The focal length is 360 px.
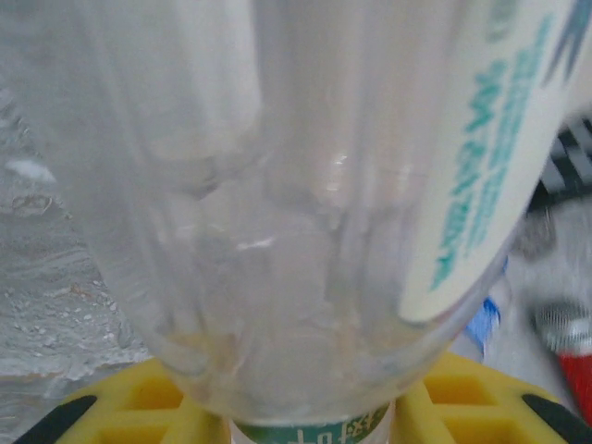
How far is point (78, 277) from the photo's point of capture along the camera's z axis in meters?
0.24

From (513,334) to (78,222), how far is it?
39.6cm

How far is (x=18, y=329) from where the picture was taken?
0.21 meters

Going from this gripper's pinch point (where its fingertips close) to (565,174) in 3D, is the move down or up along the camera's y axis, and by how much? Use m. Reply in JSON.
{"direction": "up", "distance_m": 0.093}

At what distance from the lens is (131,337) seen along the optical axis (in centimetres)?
23.5

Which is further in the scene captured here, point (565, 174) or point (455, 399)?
point (565, 174)

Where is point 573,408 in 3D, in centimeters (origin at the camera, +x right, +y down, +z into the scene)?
(26.0, 17.7, 34.3)

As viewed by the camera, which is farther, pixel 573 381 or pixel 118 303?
pixel 573 381

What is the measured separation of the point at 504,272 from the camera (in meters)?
0.38

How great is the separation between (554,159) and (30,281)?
532 millimetres

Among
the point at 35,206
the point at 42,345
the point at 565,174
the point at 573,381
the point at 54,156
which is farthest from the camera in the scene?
the point at 565,174

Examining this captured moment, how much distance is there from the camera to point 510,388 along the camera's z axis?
65mm

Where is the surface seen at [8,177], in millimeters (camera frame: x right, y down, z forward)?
(-199, -31, 245)

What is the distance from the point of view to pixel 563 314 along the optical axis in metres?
0.34

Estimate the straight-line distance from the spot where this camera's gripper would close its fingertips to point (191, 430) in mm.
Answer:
42

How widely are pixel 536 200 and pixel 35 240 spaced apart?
1.583 ft

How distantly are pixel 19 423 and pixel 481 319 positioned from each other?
0.30 meters

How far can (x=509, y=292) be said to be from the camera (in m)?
0.38

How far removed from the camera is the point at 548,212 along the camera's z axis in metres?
0.46

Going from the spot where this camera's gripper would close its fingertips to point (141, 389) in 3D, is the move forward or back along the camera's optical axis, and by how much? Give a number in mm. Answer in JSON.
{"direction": "back", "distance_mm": 24}

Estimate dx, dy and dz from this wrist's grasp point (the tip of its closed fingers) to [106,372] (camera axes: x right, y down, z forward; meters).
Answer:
(-0.121, 0.058, 0.129)

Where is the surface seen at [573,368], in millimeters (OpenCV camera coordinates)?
(253, 136, 333)

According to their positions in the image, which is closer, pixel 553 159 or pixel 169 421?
pixel 169 421

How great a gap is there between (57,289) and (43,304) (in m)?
0.01

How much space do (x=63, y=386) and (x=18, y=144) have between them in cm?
17.0

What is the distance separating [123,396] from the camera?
0.213 ft

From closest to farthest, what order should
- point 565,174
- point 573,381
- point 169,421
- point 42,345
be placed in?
1. point 169,421
2. point 42,345
3. point 573,381
4. point 565,174
